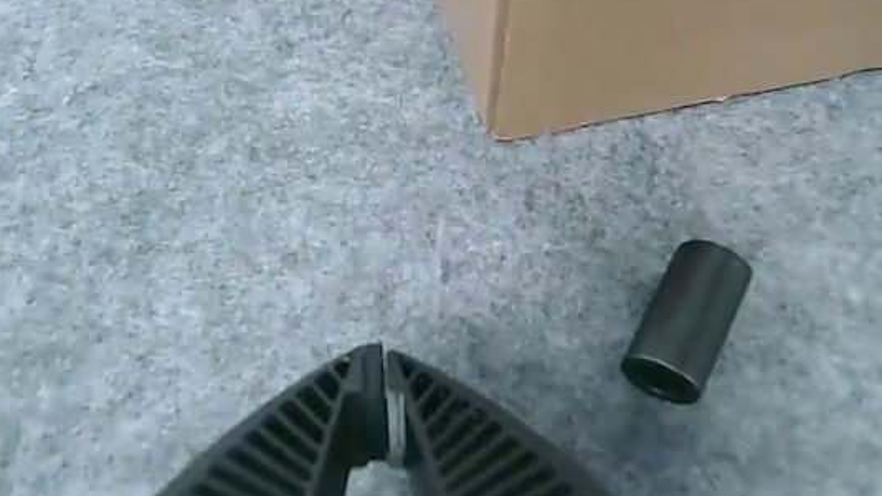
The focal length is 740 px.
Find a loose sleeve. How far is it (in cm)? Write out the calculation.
Location: (686, 324)
Edge pixels: (653, 396), (723, 245)
Size in the image = sqrt((723 - 653)^2 + (396 - 245)^2) = 166 px
Actual size: about 3.8 cm
Depth = focal length * actual size / size in the image = 740 * 3.8 / 166 = 16.9 cm
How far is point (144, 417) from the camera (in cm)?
16.7
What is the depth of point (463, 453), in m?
0.10
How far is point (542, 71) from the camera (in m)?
0.18
